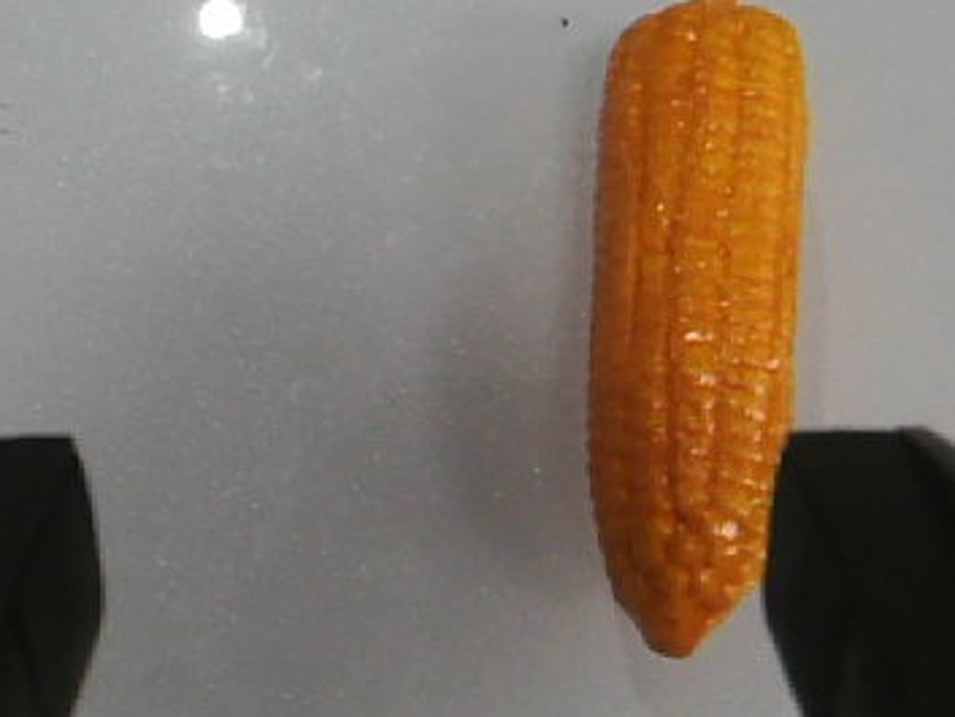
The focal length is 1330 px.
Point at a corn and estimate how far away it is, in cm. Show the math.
Location: (699, 188)
Edges: (593, 320), (793, 330)
Span in the image = √((793 − 593)² + (330 − 320)²) = 200 px
Real span ≈ 3.8 cm
Depth = focal length × real span ÷ span in the image = 1330 × 3.8 ÷ 200 = 25.3 cm
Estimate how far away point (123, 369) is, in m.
0.299
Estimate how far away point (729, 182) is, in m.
0.267
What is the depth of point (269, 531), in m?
0.283
